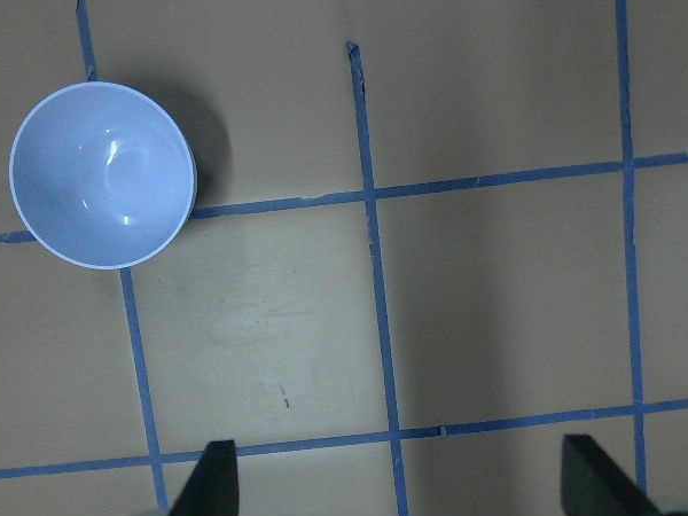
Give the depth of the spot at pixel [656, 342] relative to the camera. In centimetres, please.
around 50.6 cm

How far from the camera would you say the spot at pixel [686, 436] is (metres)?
around 0.516 m

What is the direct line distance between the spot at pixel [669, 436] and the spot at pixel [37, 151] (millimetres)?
around 639 mm

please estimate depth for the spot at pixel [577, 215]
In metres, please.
around 0.496 m

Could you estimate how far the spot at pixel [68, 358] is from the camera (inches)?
around 20.7 in

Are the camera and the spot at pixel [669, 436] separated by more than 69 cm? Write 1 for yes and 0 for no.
0

